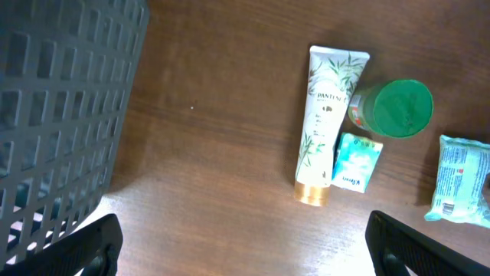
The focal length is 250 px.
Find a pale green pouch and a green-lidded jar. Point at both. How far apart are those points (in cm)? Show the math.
Pale green pouch: pixel (360, 150), depth ≈ 33.5 cm
Green-lidded jar: pixel (390, 110), depth ≈ 27.4 cm
Gap across the image ≈ 4.8 cm
Depth gap = 33.5 − 27.4 = 6.1 cm
Total distance = √(gap across the image² + depth gap²) = √(4.8² + 6.1²) = 7.8 cm
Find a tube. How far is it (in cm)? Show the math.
Location: (338, 65)
Edge pixels: (319, 205), (340, 49)
Size in the image = √((340 − 319)² + (205 − 49)²) = 157 px
Actual size ≈ 21.1 cm
Distance from the camera = focal length × actual size / size in the image = 250 × 21.1 / 157 = 33.6 cm
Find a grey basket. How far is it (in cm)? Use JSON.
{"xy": [72, 39], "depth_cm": 19.6}
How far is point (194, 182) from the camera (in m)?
0.385
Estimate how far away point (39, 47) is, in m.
0.165
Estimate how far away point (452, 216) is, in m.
0.347
